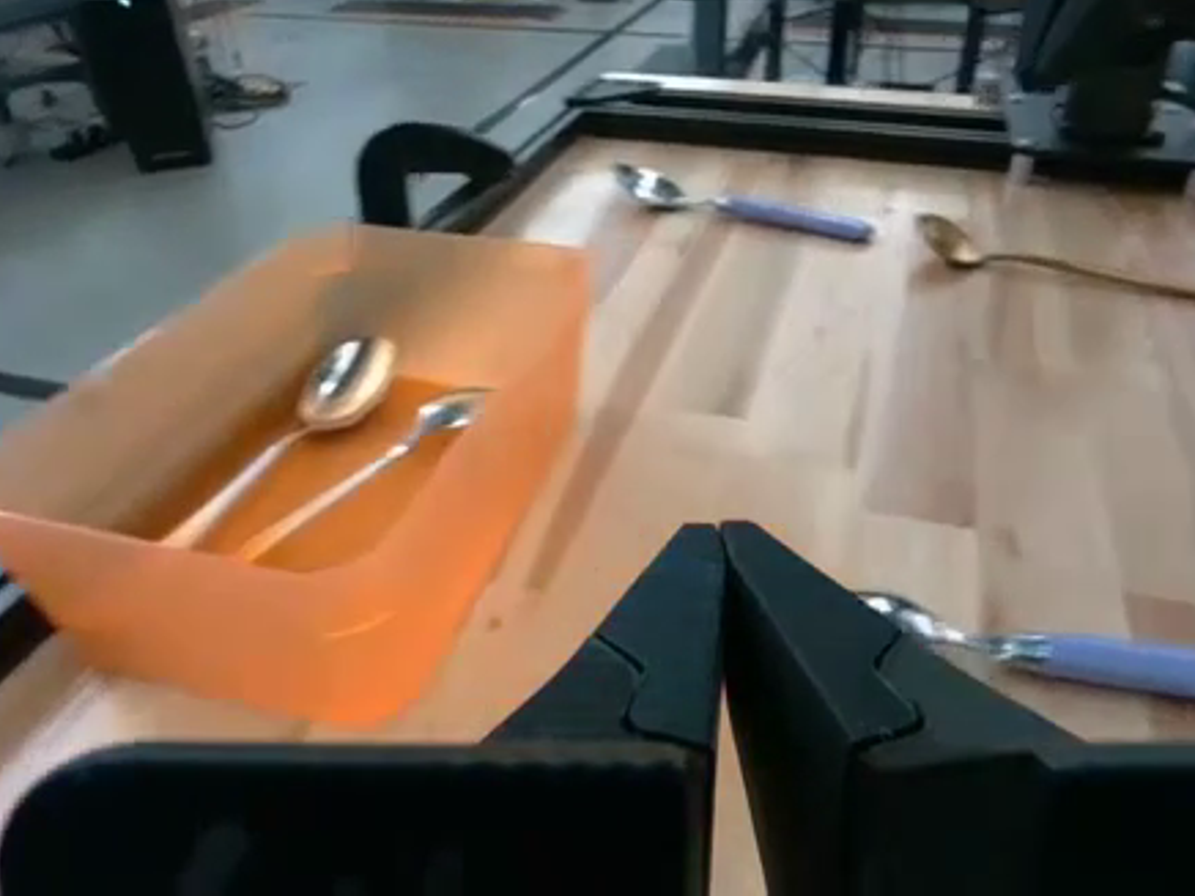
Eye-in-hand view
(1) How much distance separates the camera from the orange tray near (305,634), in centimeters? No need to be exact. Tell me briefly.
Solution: The camera sees the orange tray near (305,634) at a depth of 21 cm.
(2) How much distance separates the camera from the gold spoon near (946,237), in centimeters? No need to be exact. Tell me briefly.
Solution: The camera sees the gold spoon near (946,237) at a depth of 48 cm.
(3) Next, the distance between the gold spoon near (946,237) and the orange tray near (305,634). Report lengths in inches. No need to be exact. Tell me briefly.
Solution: The gold spoon near (946,237) and the orange tray near (305,634) are 15 in apart.
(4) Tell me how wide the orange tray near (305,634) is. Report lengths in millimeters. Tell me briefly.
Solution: In reality, the orange tray near (305,634) is 193 mm wide.
